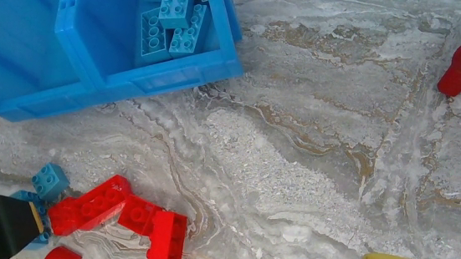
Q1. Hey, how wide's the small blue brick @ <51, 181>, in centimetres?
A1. I'd estimate 3.7 centimetres.

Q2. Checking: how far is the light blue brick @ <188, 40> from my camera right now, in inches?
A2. Roughly 14.2 inches.

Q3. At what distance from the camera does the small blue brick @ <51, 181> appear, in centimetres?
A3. Depth: 37.2 centimetres.

